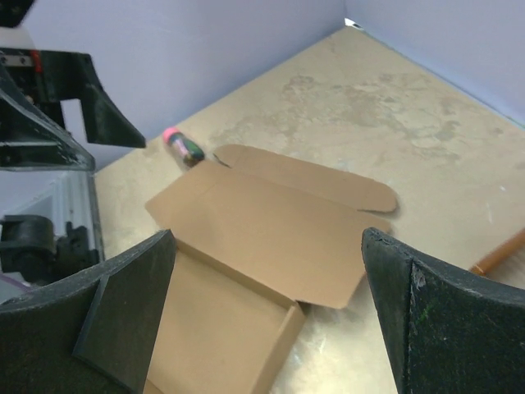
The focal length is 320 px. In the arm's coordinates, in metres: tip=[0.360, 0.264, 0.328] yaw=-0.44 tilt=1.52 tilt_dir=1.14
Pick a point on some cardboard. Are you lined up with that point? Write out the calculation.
Cardboard: pixel (268, 237)
Where the gripper would land if it went straight down: (339, 358)
Offset right in the image ≈ -0.079 m
Offset up in the image ≈ 0.160 m
Image right, in the arm's axes = (cos(yaw), sin(yaw)) = (cos(-0.44), sin(-0.44)) = (0.905, -0.426)
Image up, in the arm's axes = (-sin(yaw), cos(yaw)) = (0.426, 0.905)
Move = offset right × image right + offset up × image up = -0.079 × (0.905, -0.426) + 0.160 × (0.426, 0.905) = (-0.003, 0.178) m
Target = tip + move = (0.360, 0.264) + (-0.003, 0.178) = (0.357, 0.442) m
Distance to move = √((-0.003)² + 0.178²) = 0.178 m
Lined up (within 0.02 m)? 0.178 ≥ 0.02, so no
